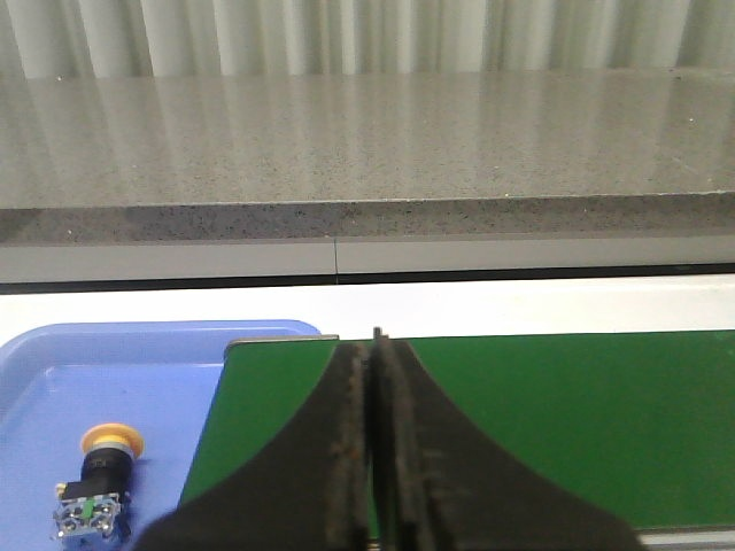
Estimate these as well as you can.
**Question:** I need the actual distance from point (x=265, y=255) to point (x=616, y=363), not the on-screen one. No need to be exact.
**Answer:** Looks like 35 centimeters.

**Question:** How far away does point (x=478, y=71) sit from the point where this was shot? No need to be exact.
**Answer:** It's about 106 centimeters away.

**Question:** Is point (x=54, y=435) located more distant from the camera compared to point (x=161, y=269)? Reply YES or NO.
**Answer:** NO.

